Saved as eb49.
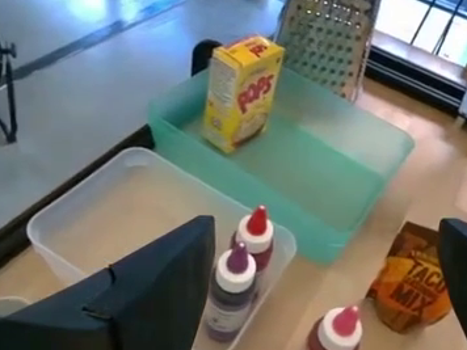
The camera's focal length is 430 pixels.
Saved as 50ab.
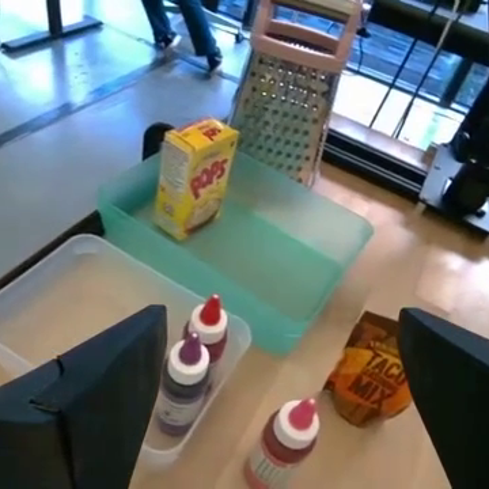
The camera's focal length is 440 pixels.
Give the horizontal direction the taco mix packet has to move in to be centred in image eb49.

Left.

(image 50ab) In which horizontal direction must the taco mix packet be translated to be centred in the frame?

Left.

